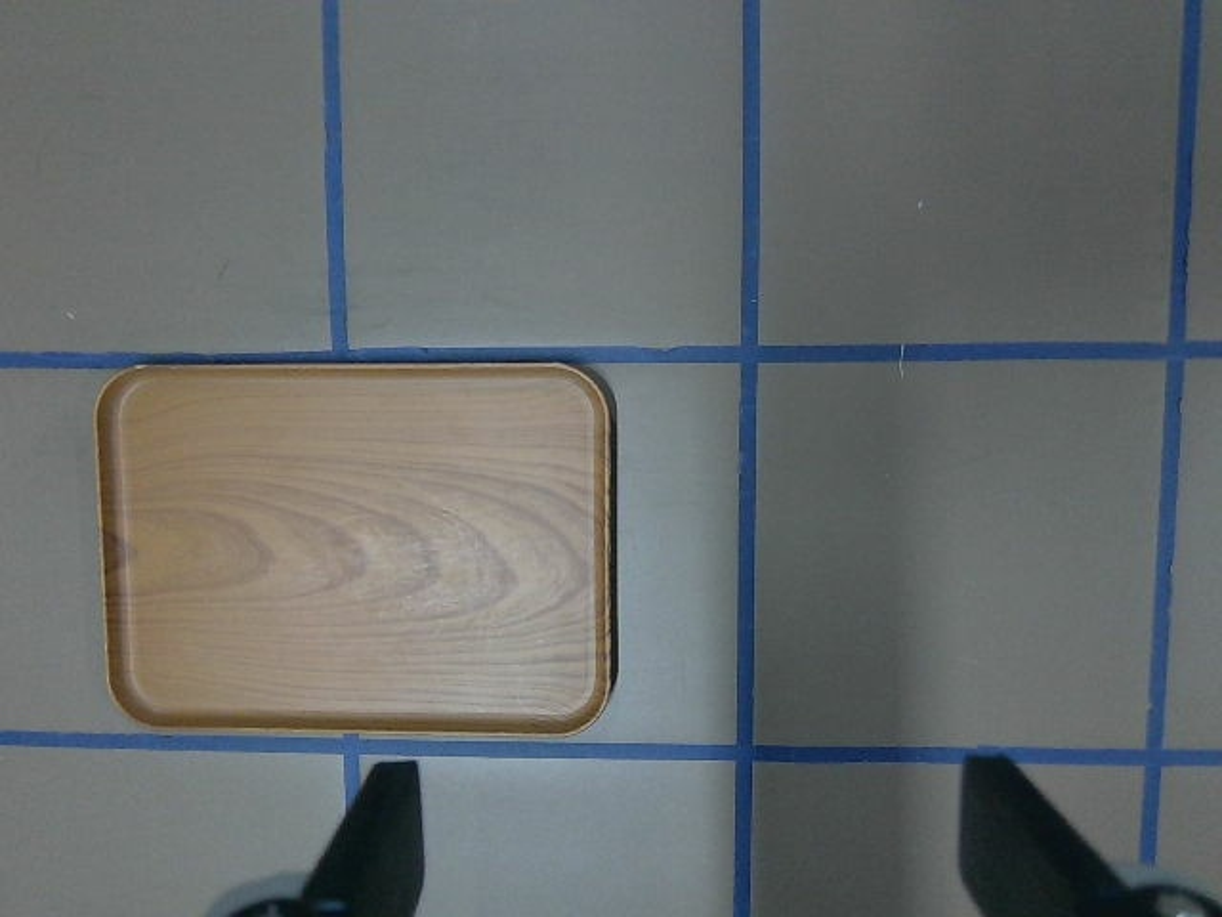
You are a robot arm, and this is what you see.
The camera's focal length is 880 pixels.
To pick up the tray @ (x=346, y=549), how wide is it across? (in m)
0.223
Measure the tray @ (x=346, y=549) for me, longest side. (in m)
0.312
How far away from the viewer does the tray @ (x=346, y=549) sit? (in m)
0.535
